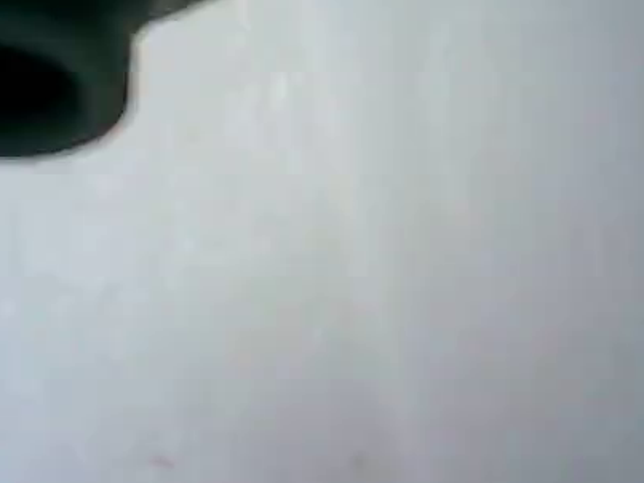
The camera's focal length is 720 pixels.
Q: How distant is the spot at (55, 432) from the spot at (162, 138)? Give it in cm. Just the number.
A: 11.0
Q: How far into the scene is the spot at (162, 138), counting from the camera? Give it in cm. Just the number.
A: 24.0
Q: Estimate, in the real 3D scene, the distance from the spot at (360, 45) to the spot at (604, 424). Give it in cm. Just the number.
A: 15.1
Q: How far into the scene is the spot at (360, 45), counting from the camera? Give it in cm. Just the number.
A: 23.7
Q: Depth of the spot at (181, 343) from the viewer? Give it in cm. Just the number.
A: 24.9
